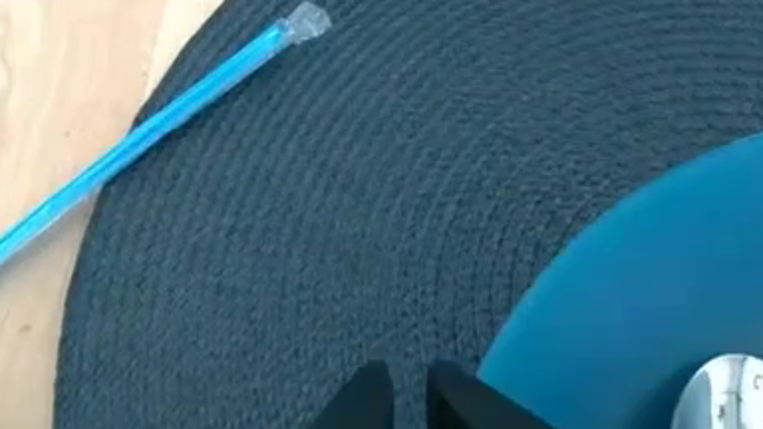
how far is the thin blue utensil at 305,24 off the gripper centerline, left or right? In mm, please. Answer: Left: 23 mm.
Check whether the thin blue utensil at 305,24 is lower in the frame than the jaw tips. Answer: No.
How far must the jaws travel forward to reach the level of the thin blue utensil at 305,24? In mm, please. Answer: 130 mm.
